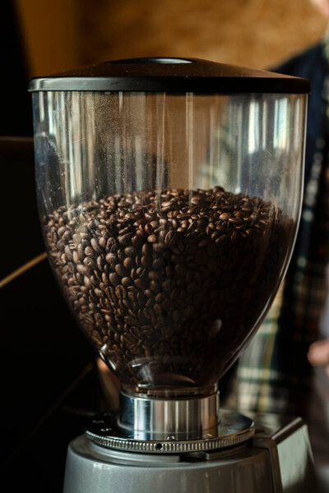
Can you tell me which is farther away, the surface at (11, 149) or the knurled metal ring?
Options: the surface at (11, 149) | the knurled metal ring
Answer: the surface at (11, 149)
Could you estimate how far the grinder neck is from the camera?
Options: 32.7 in | 17.2 in
Answer: 32.7 in
Can you tell if the black hopper lid is more than 23 in away from the camera?
Options: No | Yes
Answer: Yes
